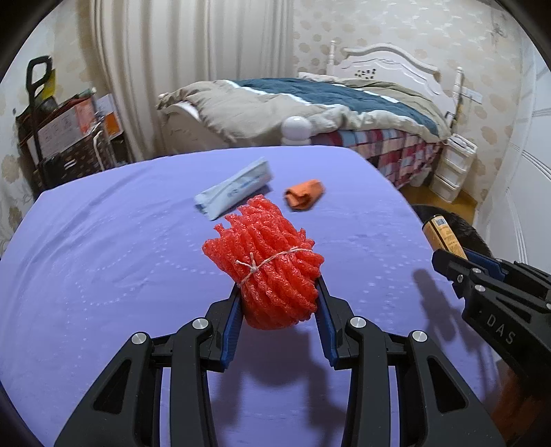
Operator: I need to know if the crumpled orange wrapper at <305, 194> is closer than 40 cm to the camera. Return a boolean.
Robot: True
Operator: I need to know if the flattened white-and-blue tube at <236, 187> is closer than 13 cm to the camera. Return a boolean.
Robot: False
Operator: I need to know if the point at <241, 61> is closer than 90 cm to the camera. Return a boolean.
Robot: False
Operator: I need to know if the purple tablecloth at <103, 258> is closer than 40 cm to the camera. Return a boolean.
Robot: True
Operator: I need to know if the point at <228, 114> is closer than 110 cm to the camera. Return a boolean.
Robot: True
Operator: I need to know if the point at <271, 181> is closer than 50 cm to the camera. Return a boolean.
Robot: True
